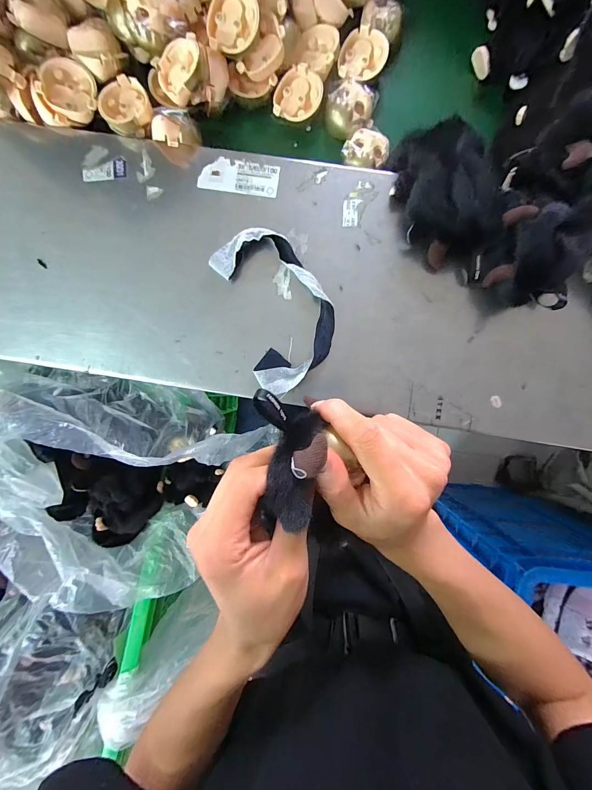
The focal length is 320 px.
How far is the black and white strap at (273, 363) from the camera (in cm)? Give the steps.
Edge pixels: (244, 229), (304, 378)
Physical size ≈ 15.6 cm
Size in the image = √((304 − 244)² + (378 − 229)²) = 161 px
Distance from the camera = focal length × physical size / size in the image = 320 × 15.6 / 161 = 31.0 cm
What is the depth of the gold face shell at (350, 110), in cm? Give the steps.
Edge pixels: (345, 79), (345, 140)
Physical size ≈ 6.3 cm
Size in the image = 140 − 79 = 61 px
Distance from the camera = focal length × physical size / size in the image = 320 × 6.3 / 61 = 33.0 cm
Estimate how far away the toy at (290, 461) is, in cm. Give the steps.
Edge pixels: (264, 389), (271, 535)
Physical size ≈ 8.7 cm
Size in the image = √((271 − 264)² + (535 − 389)²) = 146 px
Distance from the camera = focal length × physical size / size in the image = 320 × 8.7 / 146 = 19.1 cm
